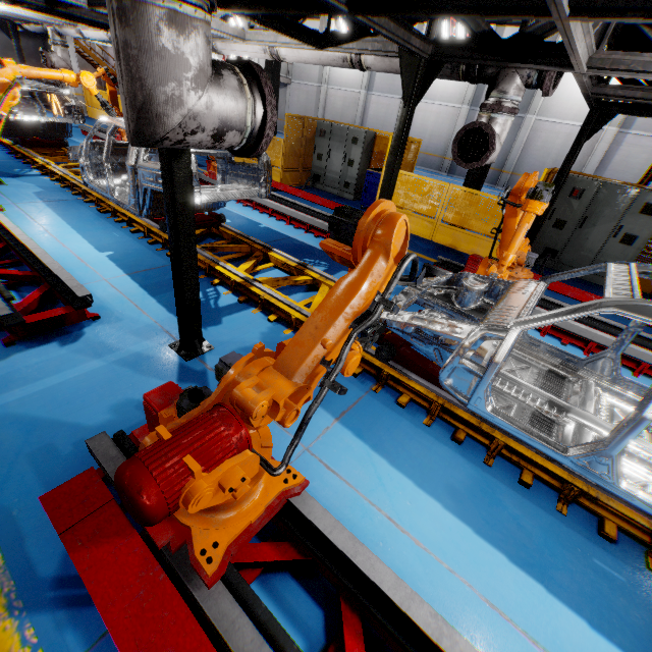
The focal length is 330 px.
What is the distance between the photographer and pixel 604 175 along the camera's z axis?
18234 millimetres

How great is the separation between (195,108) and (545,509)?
4.00 m

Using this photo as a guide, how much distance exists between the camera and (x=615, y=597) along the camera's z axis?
2.36m

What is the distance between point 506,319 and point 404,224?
5.23 ft

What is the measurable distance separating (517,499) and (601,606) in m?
0.78

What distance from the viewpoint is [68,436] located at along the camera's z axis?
271cm

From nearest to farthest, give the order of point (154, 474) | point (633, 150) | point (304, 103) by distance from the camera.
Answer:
point (154, 474)
point (633, 150)
point (304, 103)

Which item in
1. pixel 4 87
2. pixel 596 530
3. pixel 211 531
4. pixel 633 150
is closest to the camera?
pixel 211 531

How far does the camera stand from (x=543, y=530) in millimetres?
2691

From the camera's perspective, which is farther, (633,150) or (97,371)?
(633,150)

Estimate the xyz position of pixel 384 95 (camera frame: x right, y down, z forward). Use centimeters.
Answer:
(430, -1695, 2395)

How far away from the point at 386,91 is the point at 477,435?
90.4 feet

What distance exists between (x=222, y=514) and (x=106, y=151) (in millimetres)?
6599

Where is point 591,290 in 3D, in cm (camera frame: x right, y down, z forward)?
(631, -84, 775)

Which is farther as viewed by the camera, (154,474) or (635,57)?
(635,57)

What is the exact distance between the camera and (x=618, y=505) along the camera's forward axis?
274 centimetres

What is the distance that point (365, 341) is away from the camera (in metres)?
3.08

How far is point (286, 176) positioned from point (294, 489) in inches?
464

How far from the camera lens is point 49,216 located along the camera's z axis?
636 cm

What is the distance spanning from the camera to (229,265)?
17.5 ft

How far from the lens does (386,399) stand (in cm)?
366

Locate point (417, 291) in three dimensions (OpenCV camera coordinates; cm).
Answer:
(109, -41, 389)

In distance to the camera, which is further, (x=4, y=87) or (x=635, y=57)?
(x=4, y=87)
